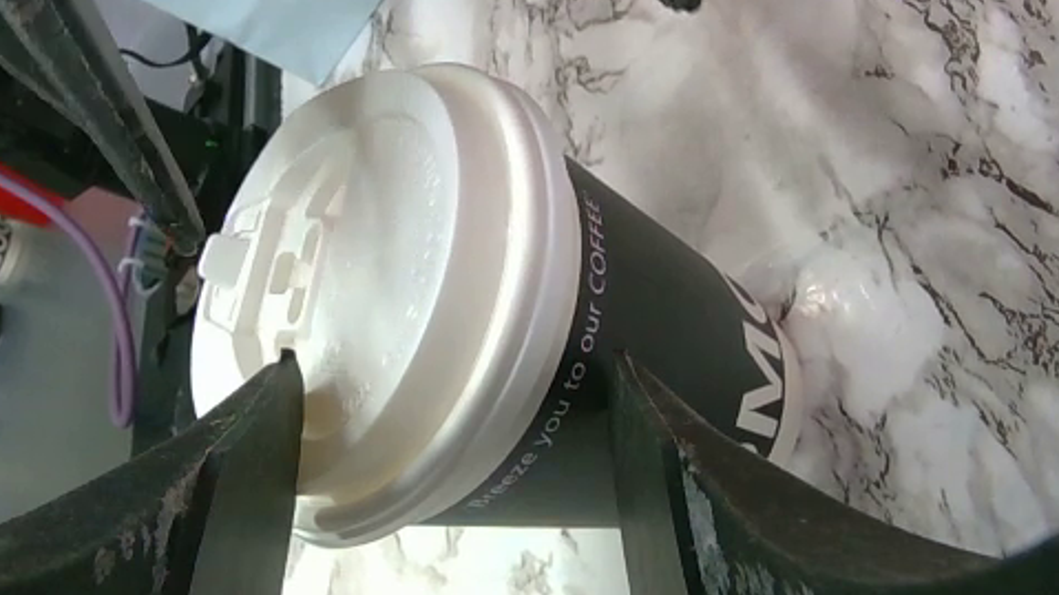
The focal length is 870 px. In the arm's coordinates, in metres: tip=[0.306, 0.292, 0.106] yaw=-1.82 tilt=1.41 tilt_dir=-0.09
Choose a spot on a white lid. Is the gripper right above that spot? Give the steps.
White lid: at (396, 244)
Going straight down, the gripper lands at: (459, 386)
Gap right in the image ≈ 0.007 m (as if seen from straight overhead; perspective puts the point's pixel left of the landing spot)
Gap up in the image ≈ 0.017 m
Image right, in the arm's axes = (cos(yaw), sin(yaw)) = (cos(-1.82), sin(-1.82)) = (-0.247, -0.969)
Image up, in the arm's axes = (-sin(yaw), cos(yaw)) = (0.969, -0.247)
Move = gap right × image right + gap up × image up = 0.007 × (-0.247, -0.969) + 0.017 × (0.969, -0.247) = (0.015, -0.011) m
Target = tip + move = (0.306, 0.292) + (0.015, -0.011) = (0.321, 0.281) m
Distance to move = √(0.015² + (-0.011)²) = 0.019 m
Lined up (within 0.02 m)? 0.019 < 0.02, so yes
